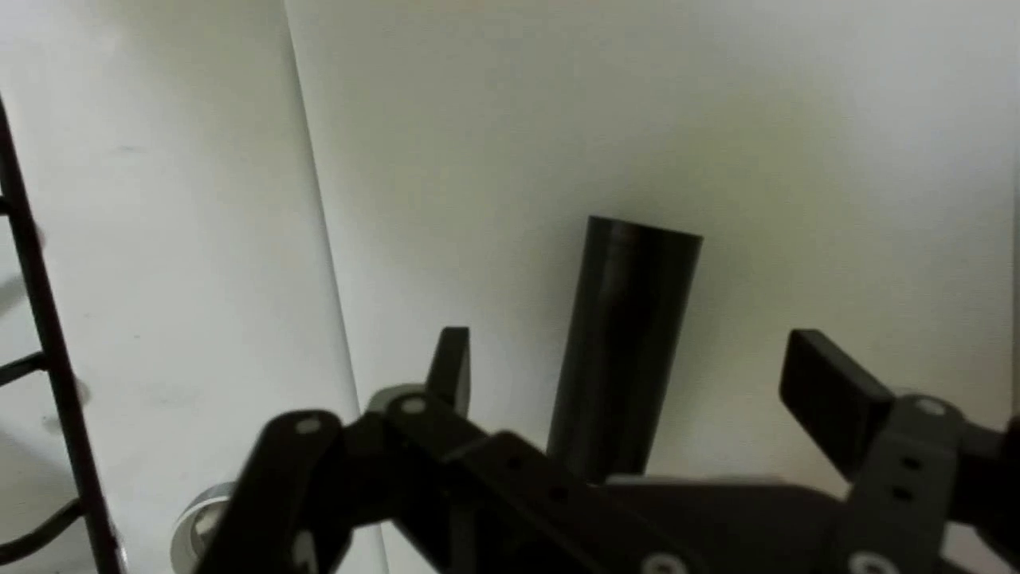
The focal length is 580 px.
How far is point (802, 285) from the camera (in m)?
0.258
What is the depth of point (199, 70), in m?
0.211
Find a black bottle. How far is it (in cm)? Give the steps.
Location: (624, 351)
Edges: (566, 342), (671, 363)
Apparent size = sqrt((671 - 566)**2 + (363 - 342)**2) = 107 px
Actual size ~ 3.9 cm
Distance from the camera = focal length * actual size / apparent size = 580 * 3.9 / 107 = 21.1 cm
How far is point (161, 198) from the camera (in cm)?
21.5
